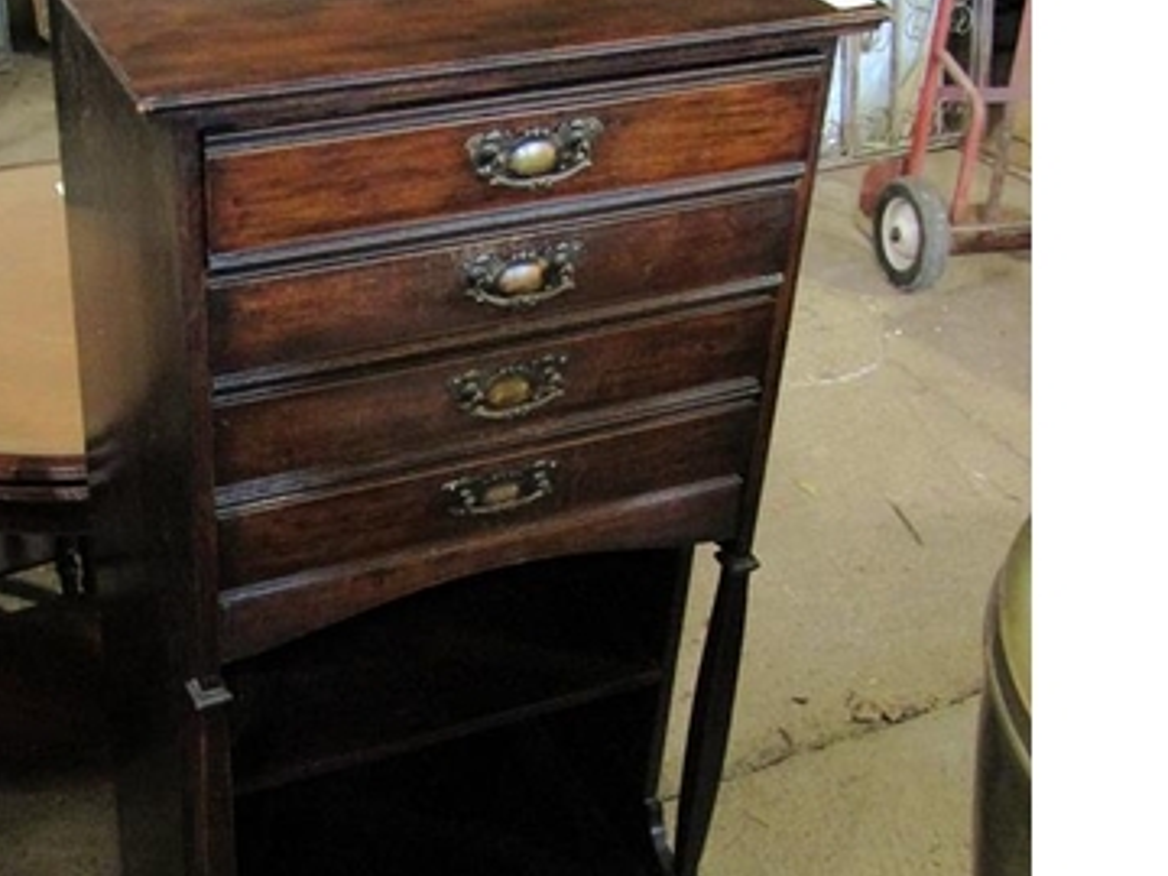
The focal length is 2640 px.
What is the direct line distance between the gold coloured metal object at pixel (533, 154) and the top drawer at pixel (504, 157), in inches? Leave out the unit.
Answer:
0.9
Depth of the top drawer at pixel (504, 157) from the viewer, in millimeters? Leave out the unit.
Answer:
1852
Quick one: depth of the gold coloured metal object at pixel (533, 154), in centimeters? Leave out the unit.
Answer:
185.8
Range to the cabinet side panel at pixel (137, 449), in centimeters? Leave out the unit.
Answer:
205.0
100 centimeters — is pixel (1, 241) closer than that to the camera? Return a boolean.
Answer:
false
